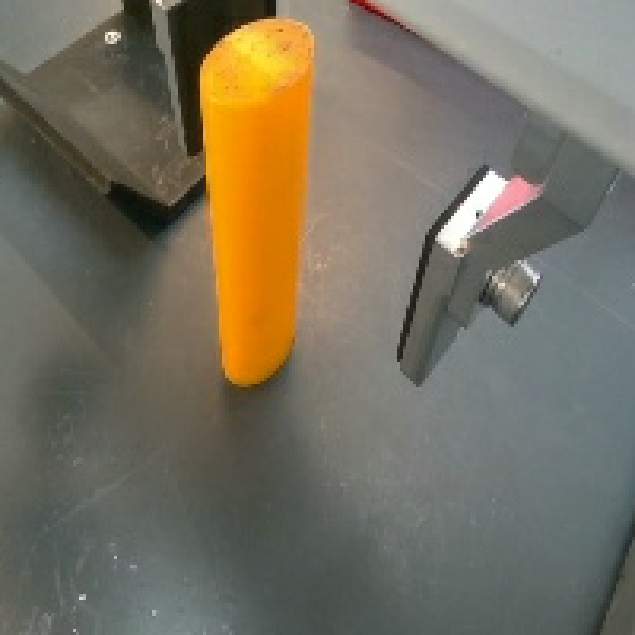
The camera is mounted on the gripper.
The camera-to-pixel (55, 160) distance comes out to 24.5 centimetres.
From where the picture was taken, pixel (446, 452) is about 19.2 centimetres away.
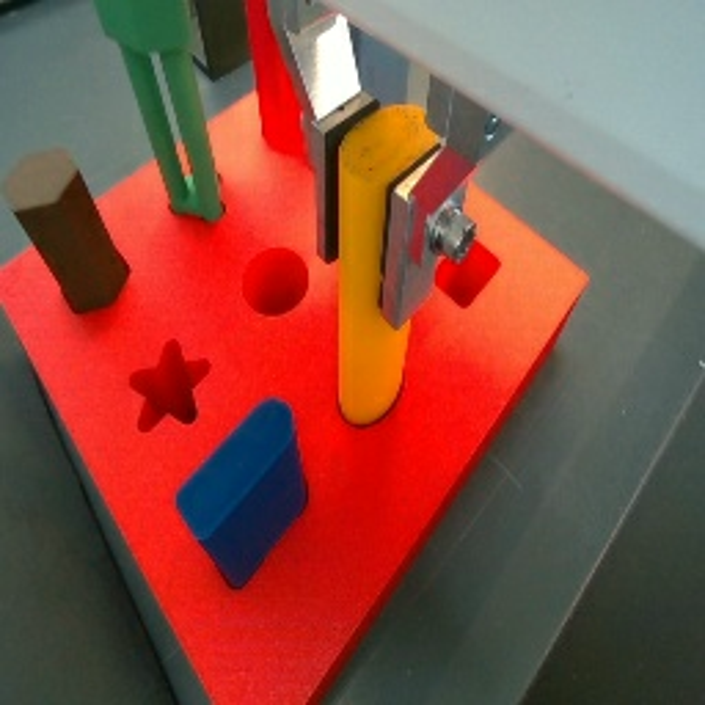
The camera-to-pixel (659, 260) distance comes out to 30.1 centimetres.
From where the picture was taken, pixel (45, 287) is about 22.6 centimetres away.
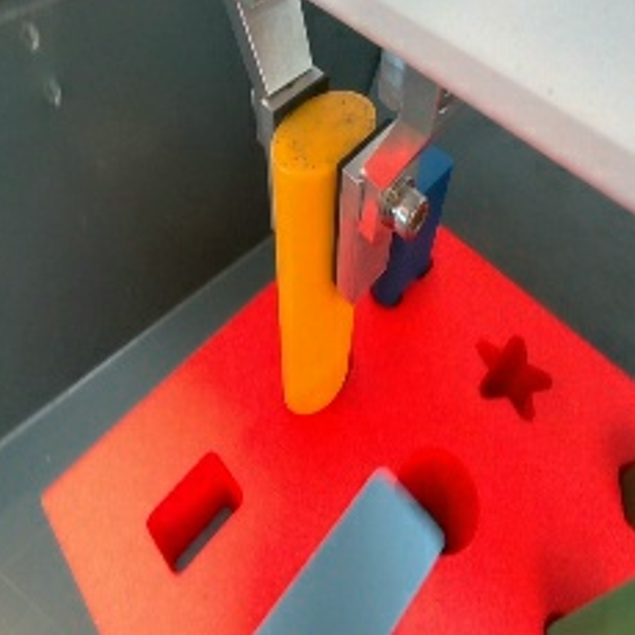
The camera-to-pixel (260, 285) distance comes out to 30.0 centimetres.
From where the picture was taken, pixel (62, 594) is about 20.3 centimetres away.
